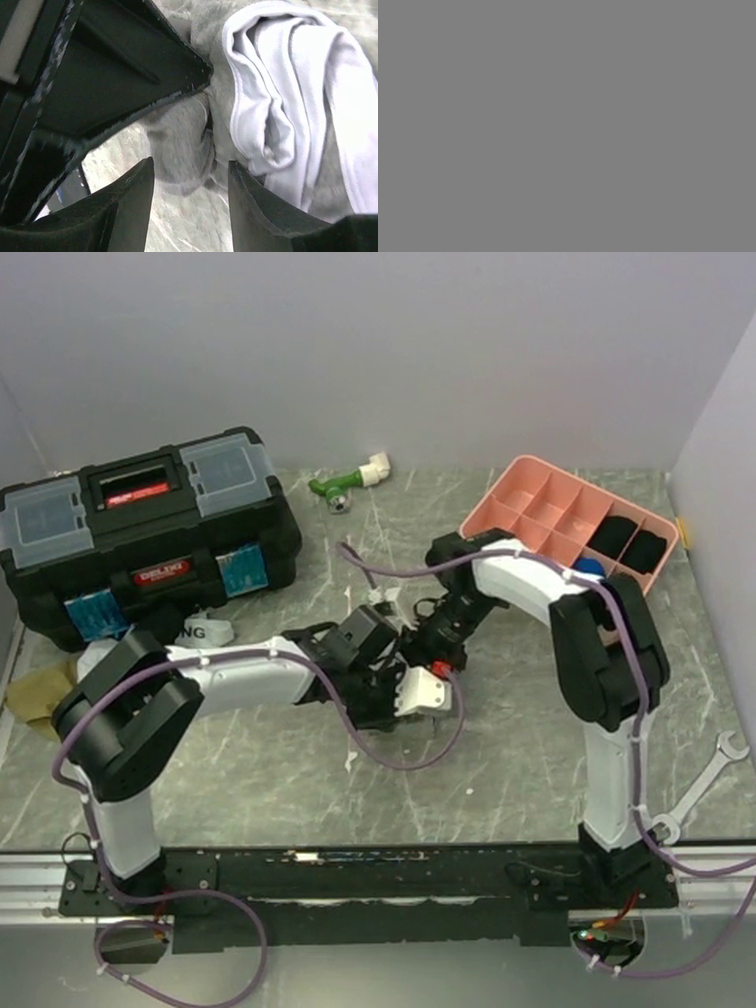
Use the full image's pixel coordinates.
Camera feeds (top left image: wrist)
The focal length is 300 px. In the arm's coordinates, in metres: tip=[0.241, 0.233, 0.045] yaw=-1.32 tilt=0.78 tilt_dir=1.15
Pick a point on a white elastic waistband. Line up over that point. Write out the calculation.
White elastic waistband: pixel (289, 82)
Going straight down, the gripper lands at: (196, 162)
Offset right in the picture ≈ 0.040 m
Offset up in the picture ≈ 0.047 m
Picture right, in the arm's axes = (cos(yaw), sin(yaw)) = (cos(-1.32), sin(-1.32)) = (0.248, -0.969)
Picture up, in the arm's axes = (-sin(yaw), cos(yaw)) = (0.969, 0.248)
Move = offset right · picture right + offset up · picture up = 0.040 · (0.248, -0.969) + 0.047 · (0.969, 0.248) = (0.055, -0.027) m
Goal = tip + move = (0.241, 0.233) + (0.055, -0.027) = (0.296, 0.206) m
Length of the move = √(0.055² + (-0.027)²) = 0.061 m
Lined up before moving (within 0.02 m)? 0.061 ≥ 0.02, so no
